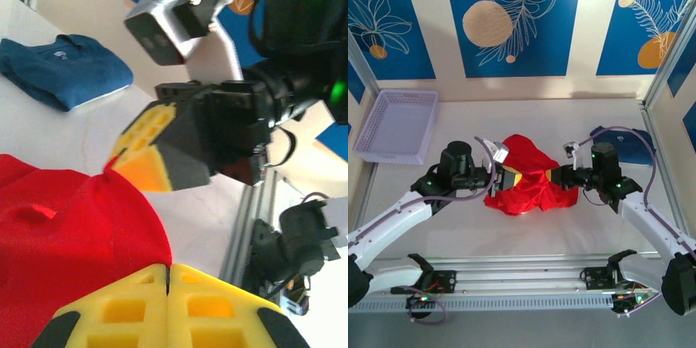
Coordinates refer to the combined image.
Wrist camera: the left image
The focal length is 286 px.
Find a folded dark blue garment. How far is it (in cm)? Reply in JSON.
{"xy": [63, 65], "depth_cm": 50.0}
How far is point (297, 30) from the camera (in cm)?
19.8
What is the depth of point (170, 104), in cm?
19.8
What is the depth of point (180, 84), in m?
0.221
